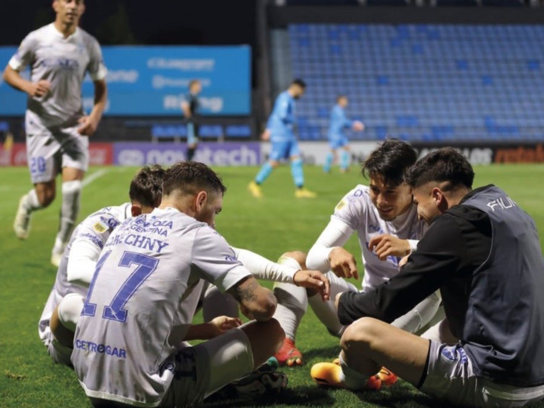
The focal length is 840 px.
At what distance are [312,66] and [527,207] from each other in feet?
81.8

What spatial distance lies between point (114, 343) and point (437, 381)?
132 centimetres

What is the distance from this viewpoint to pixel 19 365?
14.9 ft

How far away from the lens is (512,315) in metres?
3.21

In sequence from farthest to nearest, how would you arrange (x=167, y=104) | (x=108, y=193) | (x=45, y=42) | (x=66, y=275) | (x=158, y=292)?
(x=167, y=104)
(x=108, y=193)
(x=45, y=42)
(x=66, y=275)
(x=158, y=292)

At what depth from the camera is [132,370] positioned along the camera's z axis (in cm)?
329

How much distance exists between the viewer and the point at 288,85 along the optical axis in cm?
3584

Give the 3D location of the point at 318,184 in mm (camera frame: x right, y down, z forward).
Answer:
(1056, -449, 18887)

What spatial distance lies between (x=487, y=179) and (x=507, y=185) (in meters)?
1.61

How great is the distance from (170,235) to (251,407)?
95cm

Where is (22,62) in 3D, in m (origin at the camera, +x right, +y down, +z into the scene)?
(-2.51, -1.42, 8.49)

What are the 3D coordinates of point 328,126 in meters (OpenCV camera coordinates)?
(2.31, -3.16, 34.24)

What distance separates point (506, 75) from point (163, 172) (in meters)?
35.8

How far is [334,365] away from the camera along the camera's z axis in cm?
396

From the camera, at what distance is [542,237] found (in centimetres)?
989

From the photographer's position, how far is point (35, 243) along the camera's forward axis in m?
9.87

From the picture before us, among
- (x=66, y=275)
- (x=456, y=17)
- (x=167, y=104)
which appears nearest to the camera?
(x=66, y=275)

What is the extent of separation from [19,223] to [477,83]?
30.9m

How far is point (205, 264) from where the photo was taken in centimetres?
329

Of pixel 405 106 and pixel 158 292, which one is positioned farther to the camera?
pixel 405 106

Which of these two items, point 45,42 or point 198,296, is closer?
point 198,296

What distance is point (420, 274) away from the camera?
3281 millimetres

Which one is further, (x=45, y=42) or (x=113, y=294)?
(x=45, y=42)
